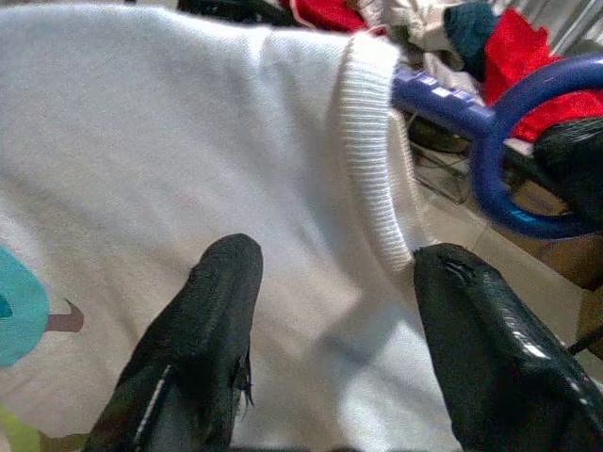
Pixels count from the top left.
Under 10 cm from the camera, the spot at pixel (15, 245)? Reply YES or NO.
NO
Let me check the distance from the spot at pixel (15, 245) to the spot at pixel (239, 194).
10.3 cm
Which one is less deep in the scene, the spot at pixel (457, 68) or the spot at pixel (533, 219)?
the spot at pixel (533, 219)
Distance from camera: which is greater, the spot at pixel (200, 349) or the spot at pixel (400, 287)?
the spot at pixel (400, 287)
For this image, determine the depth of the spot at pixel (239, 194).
10.9 cm
